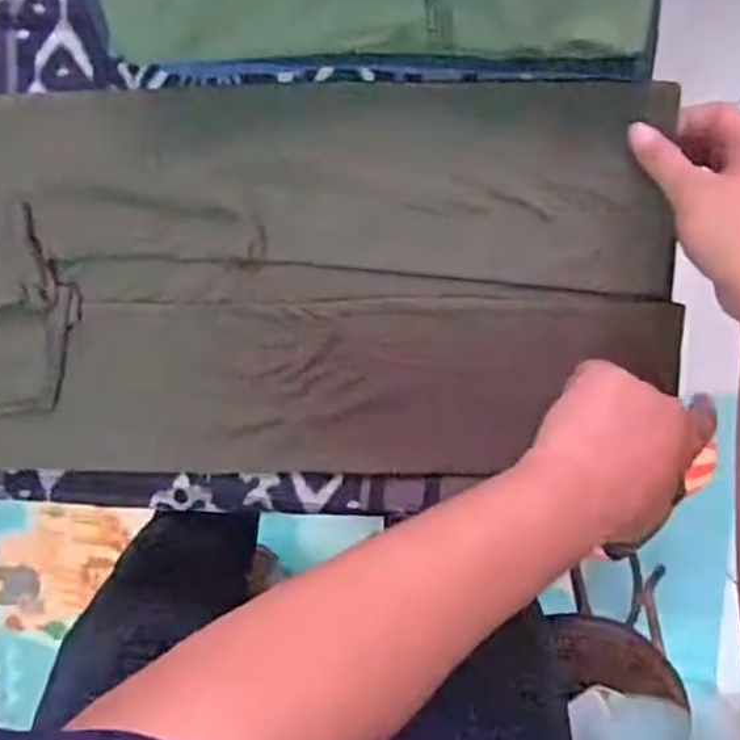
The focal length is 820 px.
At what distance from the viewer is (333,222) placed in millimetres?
582

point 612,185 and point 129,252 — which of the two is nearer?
point 612,185

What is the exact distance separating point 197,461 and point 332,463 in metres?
0.10

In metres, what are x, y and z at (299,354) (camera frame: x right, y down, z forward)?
(-0.049, -0.014, 0.605)

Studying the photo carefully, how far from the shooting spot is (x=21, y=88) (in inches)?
23.82

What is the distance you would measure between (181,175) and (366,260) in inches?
5.76

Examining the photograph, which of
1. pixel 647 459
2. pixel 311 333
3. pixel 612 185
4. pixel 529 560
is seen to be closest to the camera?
pixel 529 560

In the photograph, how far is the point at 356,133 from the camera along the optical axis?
56.3 centimetres

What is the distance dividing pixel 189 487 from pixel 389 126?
1.020 feet

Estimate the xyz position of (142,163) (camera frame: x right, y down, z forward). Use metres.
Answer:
(-0.161, -0.151, 0.592)

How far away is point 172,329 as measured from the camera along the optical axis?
0.62 m

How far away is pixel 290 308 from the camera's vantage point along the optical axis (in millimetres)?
600

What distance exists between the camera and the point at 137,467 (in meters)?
0.65

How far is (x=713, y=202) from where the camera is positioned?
471 millimetres

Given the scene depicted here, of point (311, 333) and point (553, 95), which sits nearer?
point (553, 95)

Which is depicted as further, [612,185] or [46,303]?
[46,303]

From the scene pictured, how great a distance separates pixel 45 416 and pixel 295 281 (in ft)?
0.75

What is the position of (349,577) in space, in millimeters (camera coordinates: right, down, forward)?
(-8, 92, 380)

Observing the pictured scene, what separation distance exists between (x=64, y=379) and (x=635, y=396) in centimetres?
42.4

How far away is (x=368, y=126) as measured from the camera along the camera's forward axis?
56.0 centimetres

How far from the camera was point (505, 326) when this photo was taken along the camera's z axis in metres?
0.57

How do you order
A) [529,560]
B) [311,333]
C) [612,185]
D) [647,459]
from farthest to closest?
[311,333]
[612,185]
[647,459]
[529,560]

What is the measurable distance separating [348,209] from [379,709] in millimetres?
336
